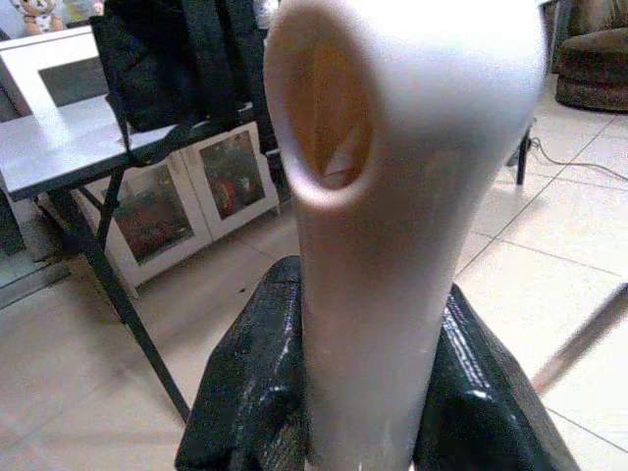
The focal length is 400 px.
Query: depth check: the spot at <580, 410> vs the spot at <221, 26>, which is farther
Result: It's the spot at <580, 410>.
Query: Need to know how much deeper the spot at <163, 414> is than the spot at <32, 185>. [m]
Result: Close to 0.408 m.
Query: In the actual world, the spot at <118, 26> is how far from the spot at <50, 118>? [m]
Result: Straight line: 0.426 m.
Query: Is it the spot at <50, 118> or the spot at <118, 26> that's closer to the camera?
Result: The spot at <118, 26> is nearer.
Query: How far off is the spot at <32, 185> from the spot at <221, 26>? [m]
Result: They're about 0.322 m apart.
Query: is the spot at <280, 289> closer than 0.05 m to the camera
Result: no
